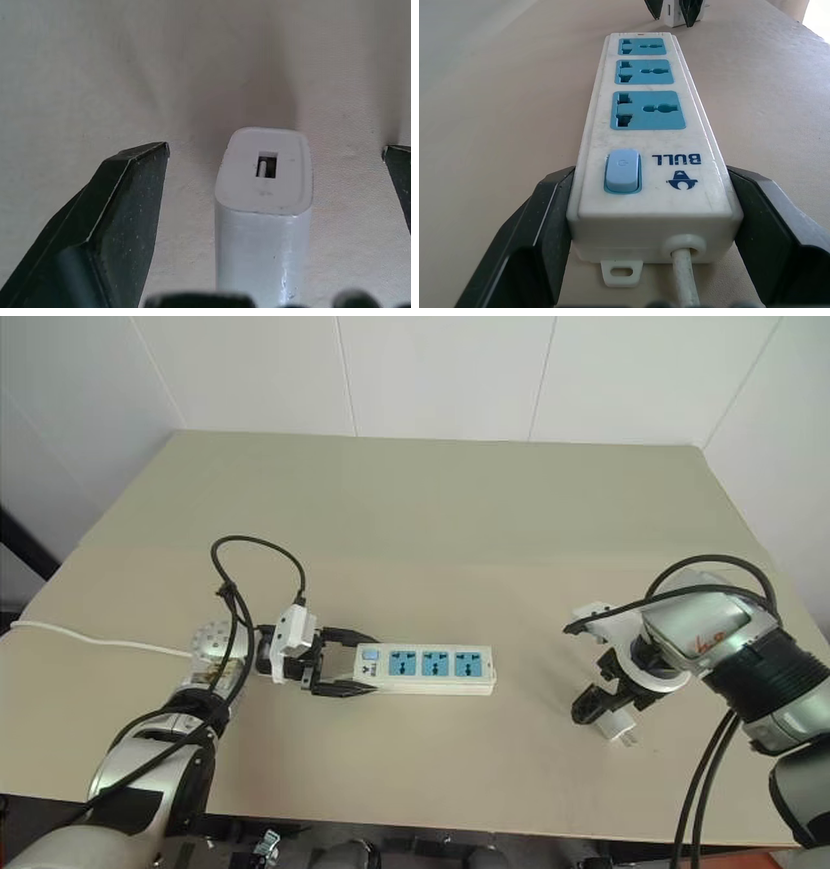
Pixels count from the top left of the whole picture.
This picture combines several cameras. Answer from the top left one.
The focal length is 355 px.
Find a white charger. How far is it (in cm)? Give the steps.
Pixel: (263, 200)
Opposite edges: (216, 219), (308, 227)
Apparent size = sqrt((308 - 216)**2 + (227 - 219)**2) = 92 px
Physical size ~ 2.1 cm
Distance from the camera = focal length * physical size / apparent size = 355 * 2.1 / 92 = 8.1 cm
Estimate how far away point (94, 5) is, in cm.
9.9
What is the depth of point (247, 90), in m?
0.105
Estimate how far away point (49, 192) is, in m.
0.134
